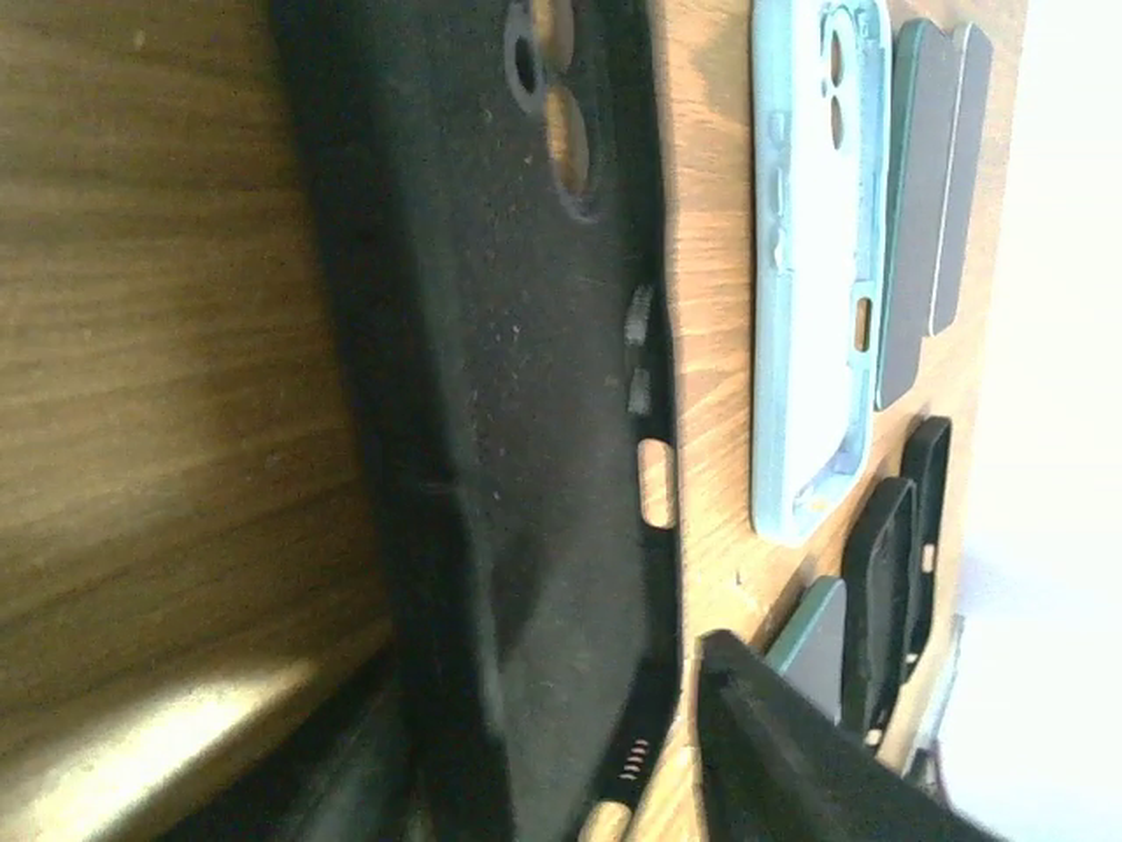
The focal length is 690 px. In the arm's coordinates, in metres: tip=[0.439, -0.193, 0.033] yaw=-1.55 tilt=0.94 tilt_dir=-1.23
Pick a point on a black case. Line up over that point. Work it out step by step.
Black case: pixel (500, 299)
Spot straight below the gripper: (563, 675)
Offset right in the image: about 0.000 m
Offset up in the image: about 0.051 m
Image right, in the arm's axes = (cos(yaw), sin(yaw)) = (cos(-1.55), sin(-1.55)) = (0.021, -1.000)
Image up, in the arm's axes = (-sin(yaw), cos(yaw)) = (1.000, 0.021)
Move = offset right * image right + offset up * image up = 0.000 * (0.021, -1.000) + 0.051 * (1.000, 0.021) = (0.051, 0.001) m
New position = tip + move = (0.439, -0.193) + (0.051, 0.001) = (0.490, -0.192) m
Length of the move = sqrt(0.051^2 + 0.001^2) = 0.051 m
Lined up before moving (within 0.02 m)? 0.051 >= 0.02, so no
